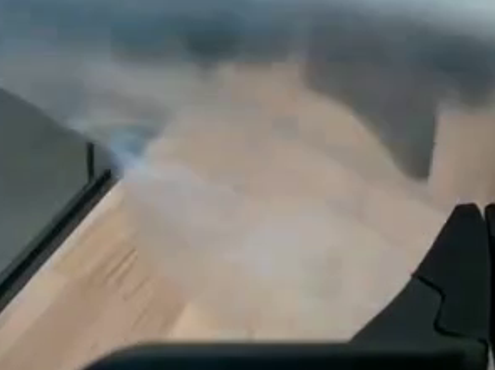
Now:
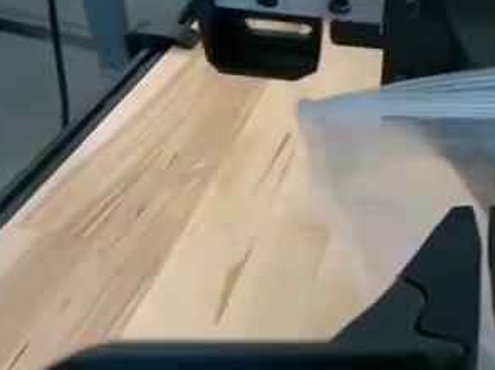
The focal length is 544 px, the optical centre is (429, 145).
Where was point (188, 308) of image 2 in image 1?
hidden
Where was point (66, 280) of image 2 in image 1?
[92, 326]
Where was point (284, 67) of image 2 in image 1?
moved
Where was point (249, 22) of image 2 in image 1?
moved
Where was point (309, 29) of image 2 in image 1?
moved
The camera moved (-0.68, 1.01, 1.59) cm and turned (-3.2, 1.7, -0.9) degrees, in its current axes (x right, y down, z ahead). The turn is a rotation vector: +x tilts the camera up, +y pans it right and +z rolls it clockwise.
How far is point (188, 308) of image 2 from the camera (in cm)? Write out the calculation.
Match in image 1: hidden, so can't triangulate
Estimated depth ≈ 29.4 cm
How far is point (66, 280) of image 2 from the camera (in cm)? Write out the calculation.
Match in image 1: (92, 326)
Lens distortion: too large to triangulate
Estimated depth ≈ 29.4 cm
